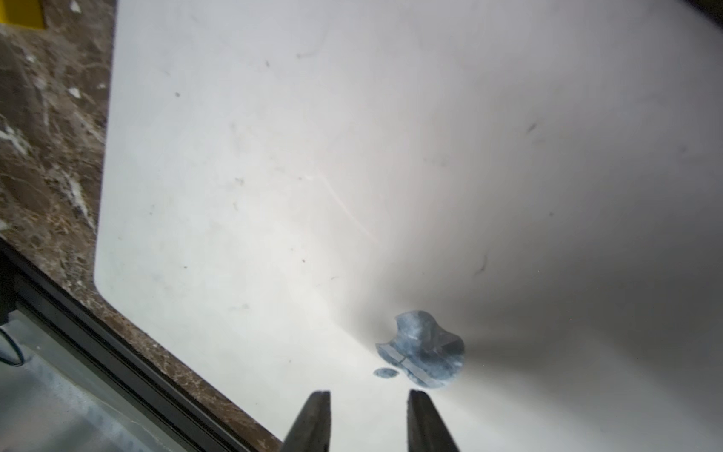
From the camera, how far is the logo @ (424, 347) (mm)?
Answer:
The logo @ (424, 347) sits about 106 millimetres away.
Give me the direct distance from pixel (589, 438) to the logo @ (424, 347). Give it in mm.
Answer:
approx 70 millimetres
What is the distance between pixel (193, 202) and pixel (629, 38), measured point to point (mm)?
Answer:
About 143 millimetres.
